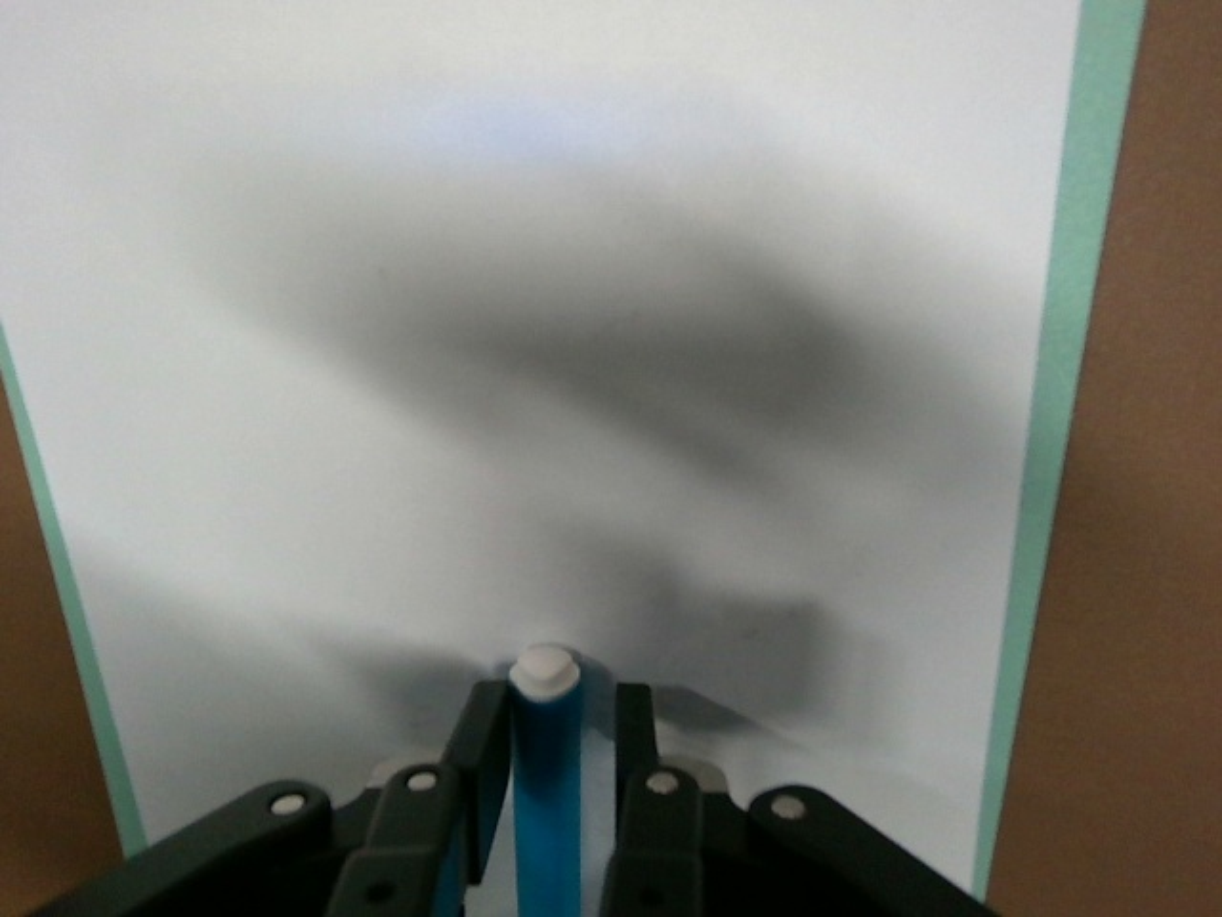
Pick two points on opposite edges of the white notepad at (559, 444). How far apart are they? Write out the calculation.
Physical size: about 21.1 cm
Endpoints: (37, 444), (1024, 444)
Apparent size = 1024 - 37 = 987 px
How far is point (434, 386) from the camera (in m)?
0.15
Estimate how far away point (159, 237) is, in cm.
14.8
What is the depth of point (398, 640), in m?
0.17
